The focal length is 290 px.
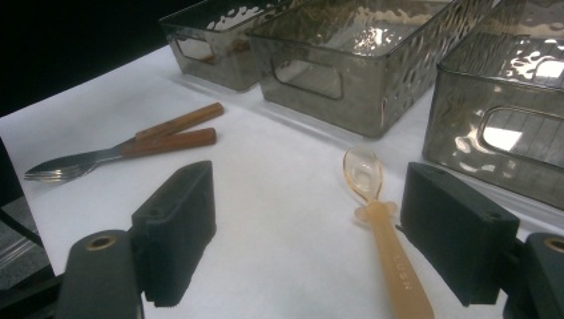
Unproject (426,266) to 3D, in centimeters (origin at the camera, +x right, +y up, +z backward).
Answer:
(8.5, -6.2, -16.8)

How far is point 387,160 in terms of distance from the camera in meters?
0.23

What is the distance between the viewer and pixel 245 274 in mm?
184

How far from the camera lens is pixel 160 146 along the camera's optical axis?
0.948 ft

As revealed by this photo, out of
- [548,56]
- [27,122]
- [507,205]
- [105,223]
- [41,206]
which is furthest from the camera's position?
[27,122]

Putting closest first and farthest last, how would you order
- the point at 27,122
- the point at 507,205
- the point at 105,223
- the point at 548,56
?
the point at 507,205, the point at 105,223, the point at 548,56, the point at 27,122

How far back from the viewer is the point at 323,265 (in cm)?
18.0

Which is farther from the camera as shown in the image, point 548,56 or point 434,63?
point 548,56

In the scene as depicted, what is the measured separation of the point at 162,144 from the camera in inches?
11.37

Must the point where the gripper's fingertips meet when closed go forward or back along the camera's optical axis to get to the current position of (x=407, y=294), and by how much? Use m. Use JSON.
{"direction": "forward", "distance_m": 0.032}

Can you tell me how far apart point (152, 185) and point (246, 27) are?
0.20 metres

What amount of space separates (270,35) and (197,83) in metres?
0.14

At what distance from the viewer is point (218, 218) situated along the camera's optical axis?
0.724 ft

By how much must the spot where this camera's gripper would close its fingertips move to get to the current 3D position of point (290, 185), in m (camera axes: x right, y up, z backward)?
(-0.001, -0.012, -0.120)

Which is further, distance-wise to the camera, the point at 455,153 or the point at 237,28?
the point at 237,28

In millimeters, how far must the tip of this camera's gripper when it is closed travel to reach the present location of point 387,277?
85

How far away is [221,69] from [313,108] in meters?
0.14

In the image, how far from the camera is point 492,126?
0.17m

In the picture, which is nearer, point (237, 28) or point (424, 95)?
point (424, 95)

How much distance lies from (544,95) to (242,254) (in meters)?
0.19

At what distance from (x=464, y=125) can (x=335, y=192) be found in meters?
0.10

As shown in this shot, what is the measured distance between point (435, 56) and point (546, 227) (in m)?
0.17

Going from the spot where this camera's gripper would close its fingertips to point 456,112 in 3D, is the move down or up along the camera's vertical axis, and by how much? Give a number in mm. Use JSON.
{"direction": "up", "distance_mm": 39}

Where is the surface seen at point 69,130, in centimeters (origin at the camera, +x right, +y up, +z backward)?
(-27.0, 3.8, -36.6)

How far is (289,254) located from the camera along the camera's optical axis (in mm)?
189

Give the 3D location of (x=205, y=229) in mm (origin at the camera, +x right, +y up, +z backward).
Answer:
(-23, -21, -89)

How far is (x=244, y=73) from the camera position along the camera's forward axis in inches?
13.58
